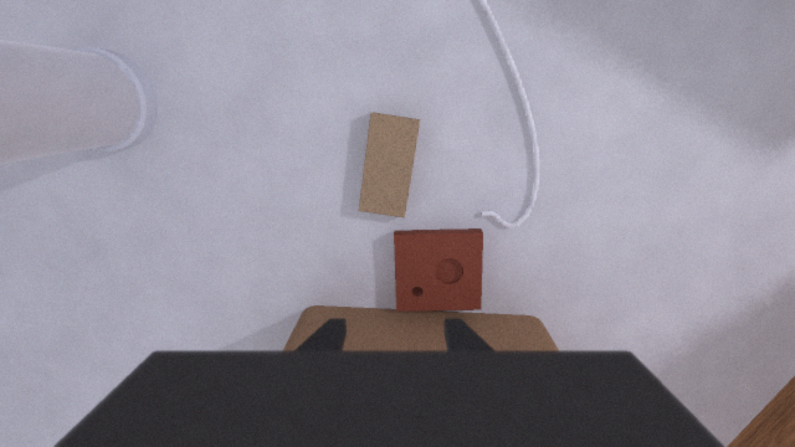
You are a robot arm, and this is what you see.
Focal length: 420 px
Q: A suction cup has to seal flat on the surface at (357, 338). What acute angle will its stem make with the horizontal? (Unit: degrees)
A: 0
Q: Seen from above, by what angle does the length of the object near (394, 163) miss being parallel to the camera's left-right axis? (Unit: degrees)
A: 82
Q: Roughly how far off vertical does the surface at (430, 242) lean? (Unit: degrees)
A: 90
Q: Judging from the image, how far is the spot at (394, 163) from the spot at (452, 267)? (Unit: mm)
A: 119
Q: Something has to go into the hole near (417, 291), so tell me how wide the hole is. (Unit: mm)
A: 11
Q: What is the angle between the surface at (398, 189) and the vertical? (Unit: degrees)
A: 90
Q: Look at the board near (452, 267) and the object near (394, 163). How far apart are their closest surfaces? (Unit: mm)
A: 16
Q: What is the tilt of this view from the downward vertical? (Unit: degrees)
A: 16
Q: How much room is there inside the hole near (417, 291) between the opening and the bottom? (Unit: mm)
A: 9
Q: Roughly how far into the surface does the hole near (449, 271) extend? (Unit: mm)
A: 5
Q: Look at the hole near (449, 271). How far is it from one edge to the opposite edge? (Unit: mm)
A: 28
